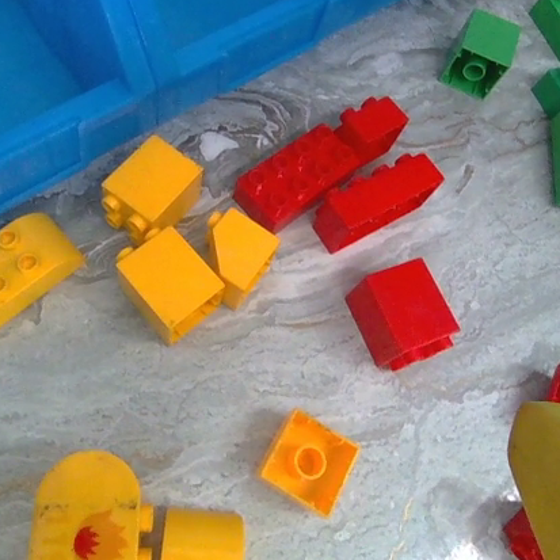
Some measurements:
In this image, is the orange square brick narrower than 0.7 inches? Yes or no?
No.
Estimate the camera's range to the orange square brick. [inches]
~9 inches.
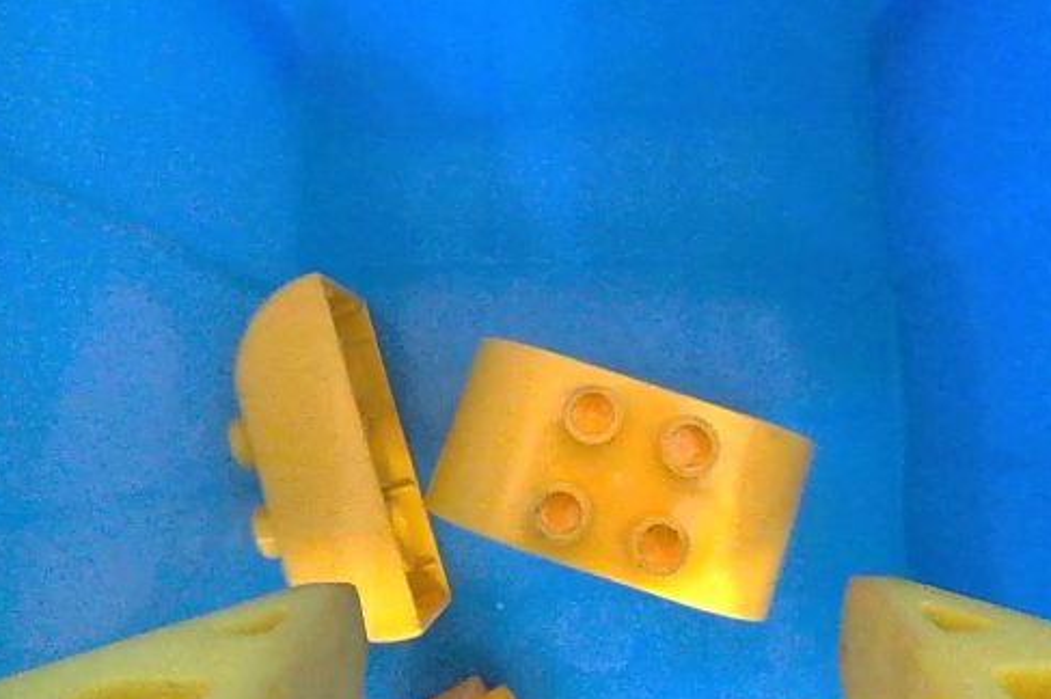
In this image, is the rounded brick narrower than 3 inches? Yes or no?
Yes.
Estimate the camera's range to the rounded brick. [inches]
~5 inches.
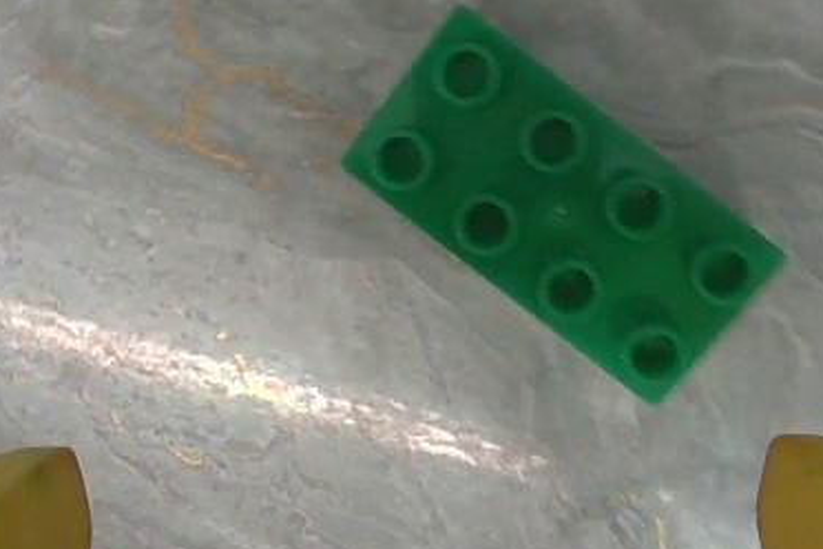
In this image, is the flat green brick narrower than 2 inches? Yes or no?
Yes.
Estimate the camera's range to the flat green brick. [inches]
~5 inches.
